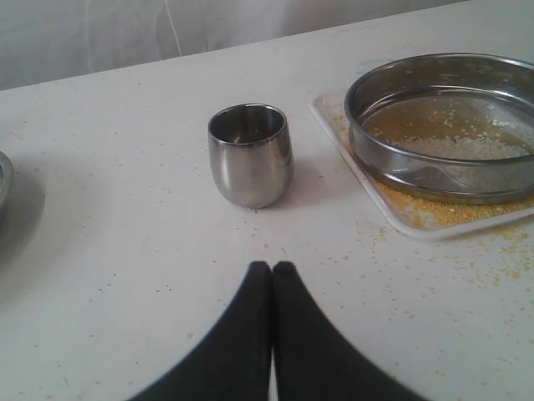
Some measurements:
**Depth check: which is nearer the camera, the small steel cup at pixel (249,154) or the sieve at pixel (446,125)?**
the small steel cup

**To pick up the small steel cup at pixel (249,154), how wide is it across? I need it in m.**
approx. 0.07 m

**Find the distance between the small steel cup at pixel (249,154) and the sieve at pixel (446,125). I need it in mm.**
approx. 241 mm

